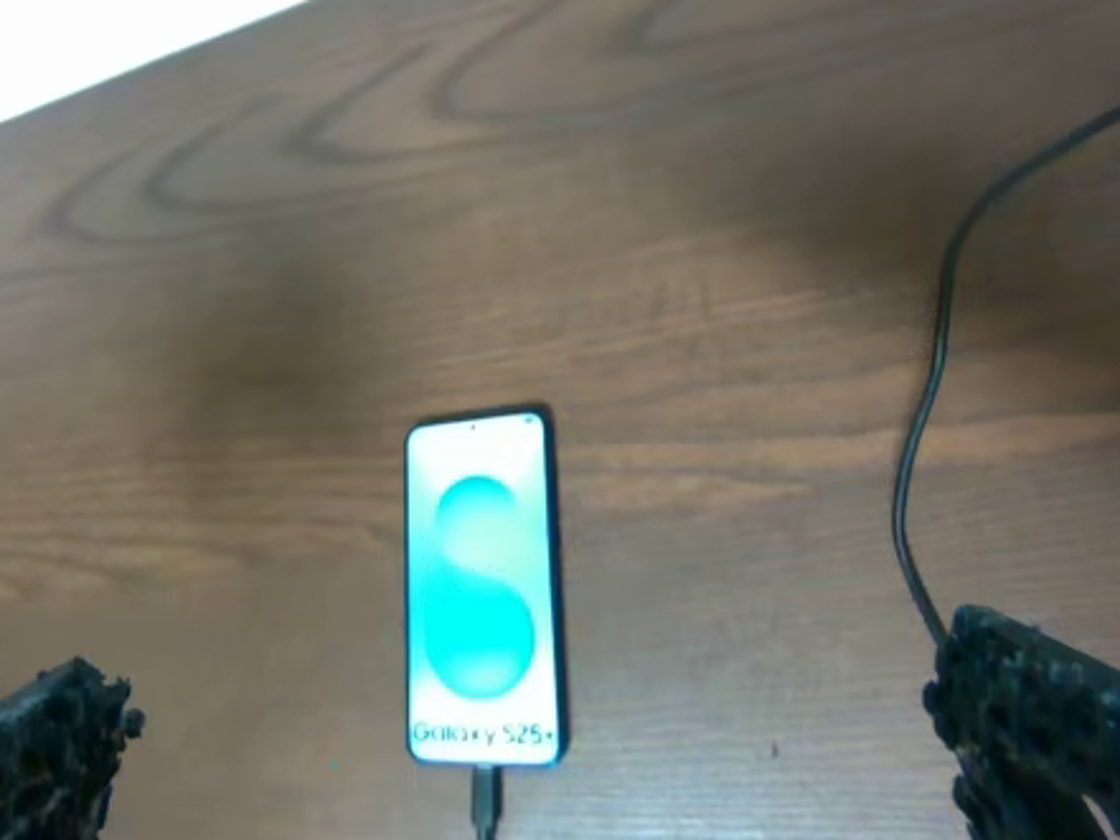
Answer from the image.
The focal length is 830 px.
Length of the phone seen at <486, 668> (longest side), in cm? Round it. Tell me briefly. -> Roughly 16 centimeters.
Tell me the distance from the viewpoint to the phone seen at <486, 668>. I need it in cm. Round it. Answer in a sentence. -> I'd estimate 37 centimeters.
